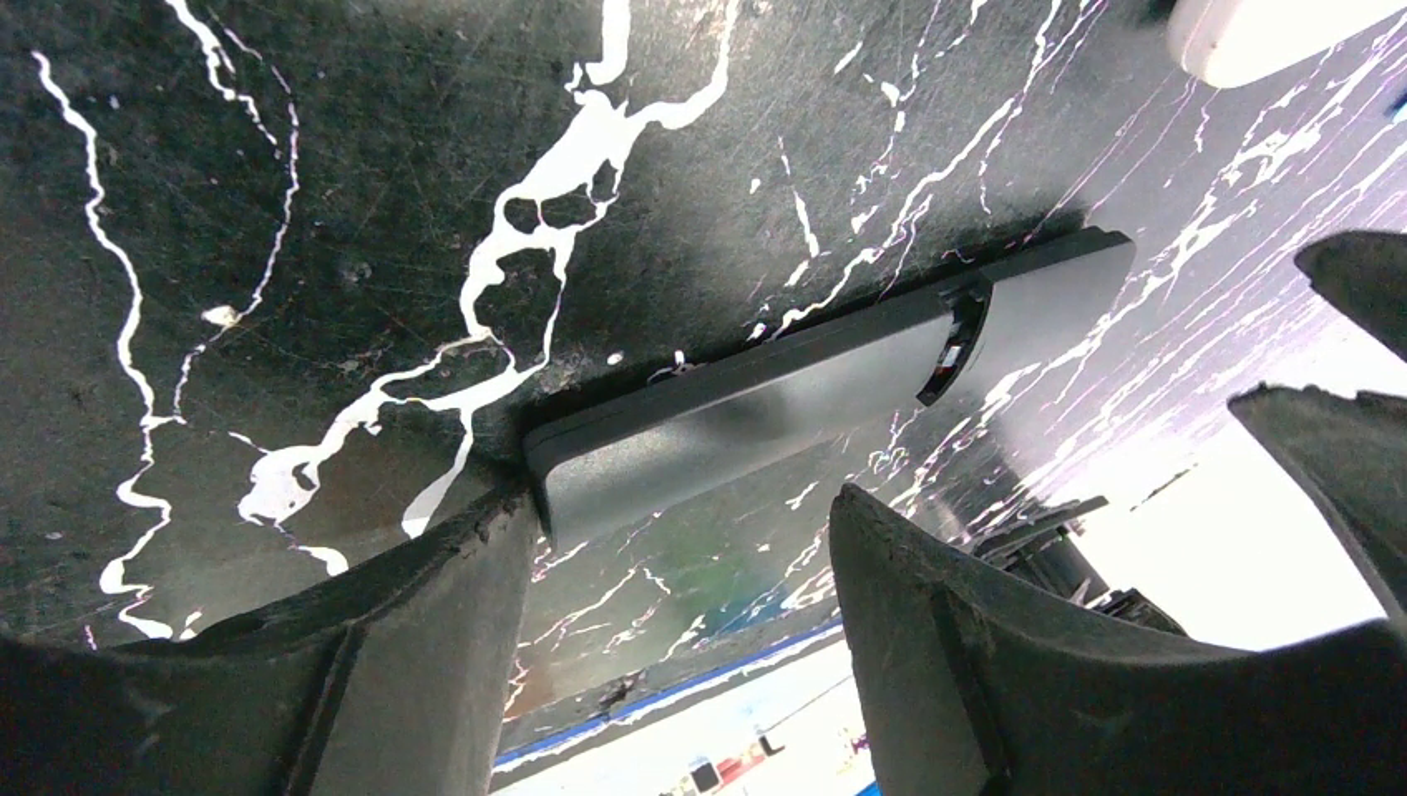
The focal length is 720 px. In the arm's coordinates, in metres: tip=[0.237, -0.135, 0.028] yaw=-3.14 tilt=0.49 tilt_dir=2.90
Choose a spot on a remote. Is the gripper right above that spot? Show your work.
Remote: pixel (830, 390)
Where the gripper would land: (670, 475)
Error right in the picture ≈ 0.039 m
Error up in the picture ≈ 0.007 m
Picture right, in the arm's axes = (cos(yaw), sin(yaw)) = (cos(-3.14), sin(-3.14)) = (-1.000, -0.002)
Picture up, in the arm's axes = (-sin(yaw), cos(yaw)) = (0.002, -1.000)
Move = error right × picture right + error up × picture up = 0.039 × (-1.000, -0.002) + 0.007 × (0.002, -1.000) = (-0.039, -0.007) m
Goal = tip + move = (0.237, -0.135) + (-0.039, -0.007) = (0.198, -0.142) m
Distance to move = √((-0.039)² + (-0.007)²) = 0.040 m
Lined up (within 0.02 m)? 0.040 ≥ 0.02, so no
